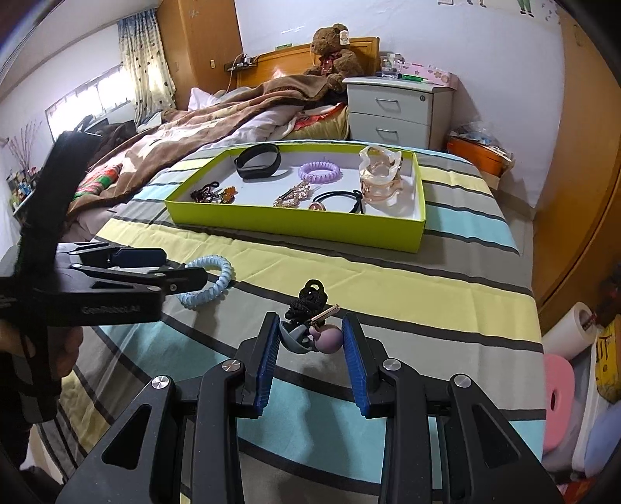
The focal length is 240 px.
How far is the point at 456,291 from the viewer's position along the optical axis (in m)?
0.153

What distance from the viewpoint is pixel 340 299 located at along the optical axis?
0.164m

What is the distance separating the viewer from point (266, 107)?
2.577 ft

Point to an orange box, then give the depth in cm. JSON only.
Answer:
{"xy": [477, 155], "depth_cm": 82.3}

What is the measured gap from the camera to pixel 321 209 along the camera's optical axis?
0.692ft

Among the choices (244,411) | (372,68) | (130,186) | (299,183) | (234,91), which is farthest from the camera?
(234,91)

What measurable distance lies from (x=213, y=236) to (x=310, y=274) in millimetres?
117

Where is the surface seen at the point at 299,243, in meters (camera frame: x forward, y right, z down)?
(0.210, -0.008, -0.015)

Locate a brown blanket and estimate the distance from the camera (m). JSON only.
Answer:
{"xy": [217, 116], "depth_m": 1.065}

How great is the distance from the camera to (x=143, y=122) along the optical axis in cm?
178.6

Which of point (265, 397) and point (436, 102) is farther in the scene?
point (436, 102)

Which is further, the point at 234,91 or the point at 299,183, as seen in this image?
the point at 234,91

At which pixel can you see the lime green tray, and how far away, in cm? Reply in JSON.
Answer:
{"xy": [291, 229], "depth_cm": 20.8}

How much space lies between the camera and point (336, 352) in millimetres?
138

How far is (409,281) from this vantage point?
16.7cm

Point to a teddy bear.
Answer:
(334, 50)

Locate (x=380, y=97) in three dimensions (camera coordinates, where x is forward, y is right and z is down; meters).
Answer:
(0.780, 0.295, -0.667)

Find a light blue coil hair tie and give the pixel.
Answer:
(217, 268)

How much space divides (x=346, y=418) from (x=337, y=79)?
1.188m

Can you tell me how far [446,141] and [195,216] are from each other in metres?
1.196

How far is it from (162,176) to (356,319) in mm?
475

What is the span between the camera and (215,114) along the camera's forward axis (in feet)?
3.514
